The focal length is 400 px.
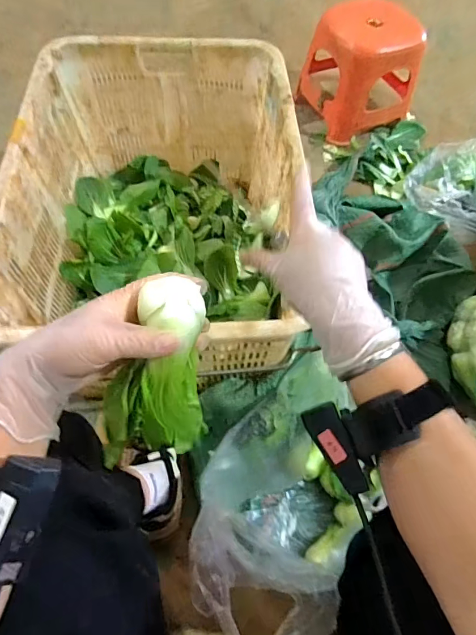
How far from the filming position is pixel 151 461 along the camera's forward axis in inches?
25.65

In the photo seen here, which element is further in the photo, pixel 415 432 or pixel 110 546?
pixel 110 546

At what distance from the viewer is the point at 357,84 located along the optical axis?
1.082 meters

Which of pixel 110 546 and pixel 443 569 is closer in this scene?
pixel 443 569

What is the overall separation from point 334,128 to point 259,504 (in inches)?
40.53

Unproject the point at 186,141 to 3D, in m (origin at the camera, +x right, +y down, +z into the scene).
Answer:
(-0.130, -0.441, 0.997)

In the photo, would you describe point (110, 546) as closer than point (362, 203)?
Yes

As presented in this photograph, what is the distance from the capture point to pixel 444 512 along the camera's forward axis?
25.9 centimetres

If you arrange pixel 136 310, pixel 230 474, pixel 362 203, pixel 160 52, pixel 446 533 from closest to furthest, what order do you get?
pixel 446 533 → pixel 136 310 → pixel 230 474 → pixel 160 52 → pixel 362 203

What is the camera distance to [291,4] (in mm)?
1610

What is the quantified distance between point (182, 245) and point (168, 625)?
0.648 meters

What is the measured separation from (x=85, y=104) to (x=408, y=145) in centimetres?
88.9

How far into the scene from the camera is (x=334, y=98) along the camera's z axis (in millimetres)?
1127

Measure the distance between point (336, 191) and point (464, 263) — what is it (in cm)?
34.2

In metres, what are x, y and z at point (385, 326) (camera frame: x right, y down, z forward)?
(0.116, 0.007, 0.316)

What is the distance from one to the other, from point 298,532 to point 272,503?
62 millimetres

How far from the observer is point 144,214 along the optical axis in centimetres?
85.3

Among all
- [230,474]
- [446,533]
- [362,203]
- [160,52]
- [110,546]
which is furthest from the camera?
[362,203]

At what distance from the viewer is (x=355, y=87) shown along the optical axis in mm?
1083

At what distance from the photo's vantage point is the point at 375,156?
1.135 m

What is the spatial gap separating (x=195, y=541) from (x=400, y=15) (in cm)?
131.0

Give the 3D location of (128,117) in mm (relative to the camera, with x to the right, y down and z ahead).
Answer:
(-256, -469, 933)

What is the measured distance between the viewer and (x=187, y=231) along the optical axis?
817mm
